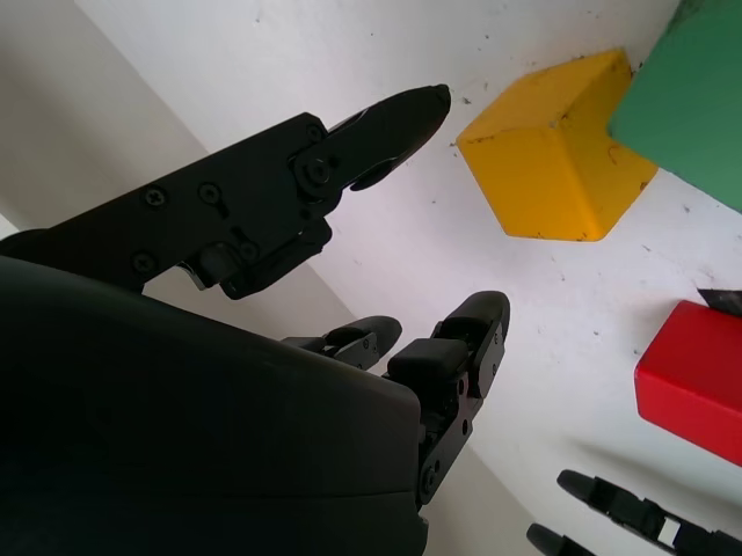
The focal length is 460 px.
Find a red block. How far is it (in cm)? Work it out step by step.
Position in the image: (689, 371)
Endpoints: (688, 302), (688, 440)
Size in pixels = 440 − 302 = 138 px
Actual size ≈ 6.3 cm
Depth = focal length × actual size ÷ size in pixels = 460 × 6.3 ÷ 138 = 21.0 cm
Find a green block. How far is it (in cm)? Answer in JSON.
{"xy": [678, 116], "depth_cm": 10.9}
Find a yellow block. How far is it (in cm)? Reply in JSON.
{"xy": [558, 180], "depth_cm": 15.3}
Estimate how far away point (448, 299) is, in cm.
42.7
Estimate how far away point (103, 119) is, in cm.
62.4
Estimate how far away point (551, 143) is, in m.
0.14
